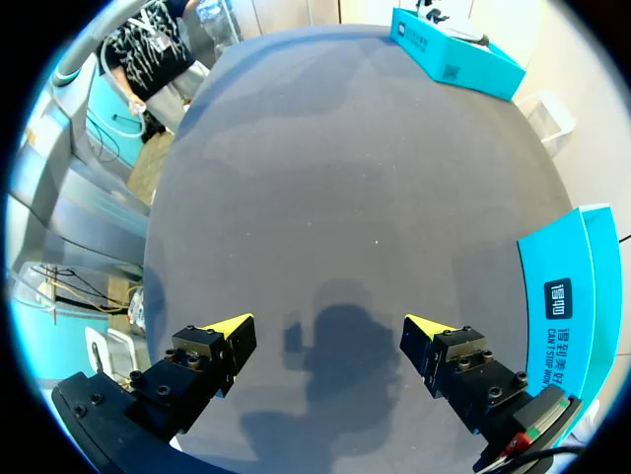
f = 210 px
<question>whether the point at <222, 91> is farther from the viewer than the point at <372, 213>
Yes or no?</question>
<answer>yes</answer>
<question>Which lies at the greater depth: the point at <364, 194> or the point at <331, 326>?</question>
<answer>It's the point at <364, 194>.</answer>
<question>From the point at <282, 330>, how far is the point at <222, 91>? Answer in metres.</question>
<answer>0.569 meters</answer>
